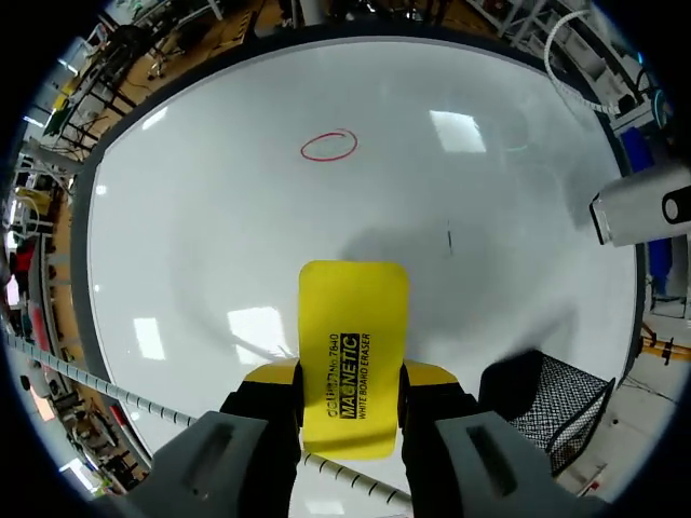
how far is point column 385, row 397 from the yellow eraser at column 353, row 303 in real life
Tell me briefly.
Close to 45 mm.
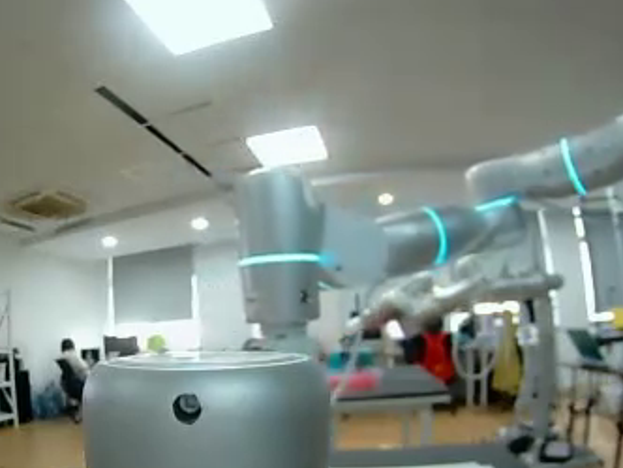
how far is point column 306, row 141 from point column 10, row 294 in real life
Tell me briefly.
Close to 3952 mm.
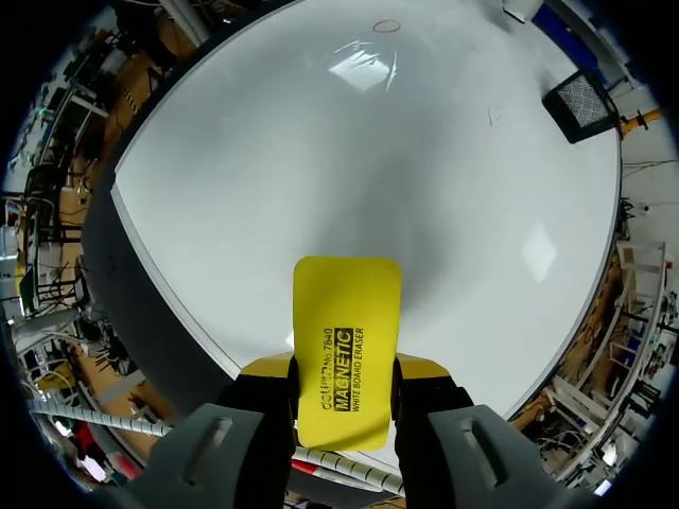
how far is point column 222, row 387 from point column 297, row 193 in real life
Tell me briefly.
Close to 194 mm.
